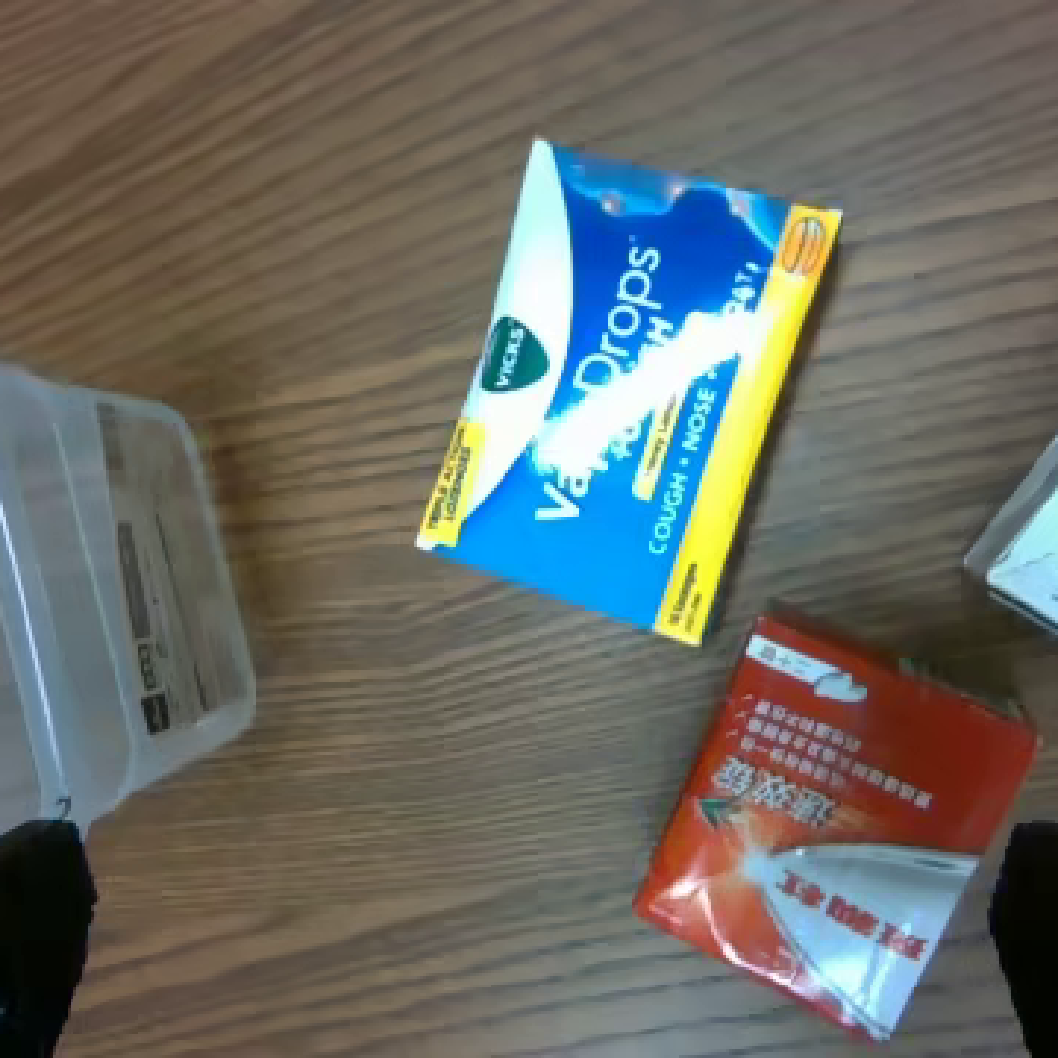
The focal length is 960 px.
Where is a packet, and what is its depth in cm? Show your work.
Pixel: (862, 768)
Endpoints: (754, 973), (909, 663)
Size in the image = sqrt((909 - 754)**2 + (973 - 663)**2) = 347 px
Physical size ~ 8.7 cm
Distance from the camera = focal length * physical size / size in the image = 960 * 8.7 / 347 = 24.1 cm
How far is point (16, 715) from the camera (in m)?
0.34
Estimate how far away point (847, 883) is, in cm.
23.2
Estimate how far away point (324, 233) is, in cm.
29.7
